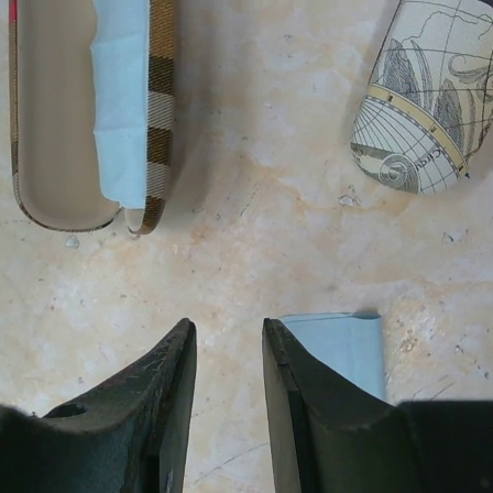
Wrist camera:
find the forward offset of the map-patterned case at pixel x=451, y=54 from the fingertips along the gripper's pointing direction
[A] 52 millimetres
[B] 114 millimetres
B
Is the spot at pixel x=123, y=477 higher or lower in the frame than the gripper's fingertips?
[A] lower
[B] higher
A
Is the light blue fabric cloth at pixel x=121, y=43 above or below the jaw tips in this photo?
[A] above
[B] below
A
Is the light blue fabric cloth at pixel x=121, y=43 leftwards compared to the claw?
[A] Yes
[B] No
A
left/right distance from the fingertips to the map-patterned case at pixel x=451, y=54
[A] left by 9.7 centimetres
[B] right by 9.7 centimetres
B
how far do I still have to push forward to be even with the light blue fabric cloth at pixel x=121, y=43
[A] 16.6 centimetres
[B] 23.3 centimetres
A
